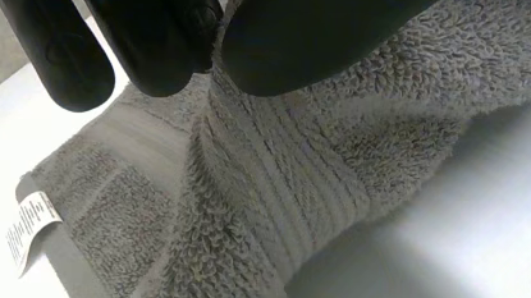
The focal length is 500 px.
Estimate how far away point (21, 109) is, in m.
0.54
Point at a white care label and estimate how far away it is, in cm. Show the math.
Position in the image: (37, 212)
Edges: (10, 252), (49, 200)
Span in the image = √((49 − 10)² + (252 − 200)²) = 65 px
Actual span ≈ 4.1 cm
Depth = focal length × actual span / span in the image = 500 × 4.1 / 65 = 31.5 cm
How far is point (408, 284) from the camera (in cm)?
16.2
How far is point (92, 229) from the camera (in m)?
0.28
